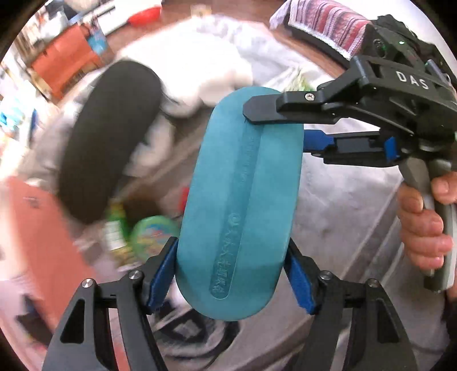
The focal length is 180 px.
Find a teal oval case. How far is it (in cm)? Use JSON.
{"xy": [240, 207], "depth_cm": 9.8}
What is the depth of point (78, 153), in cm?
15.0
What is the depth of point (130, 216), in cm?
21.7
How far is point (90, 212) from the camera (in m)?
0.18
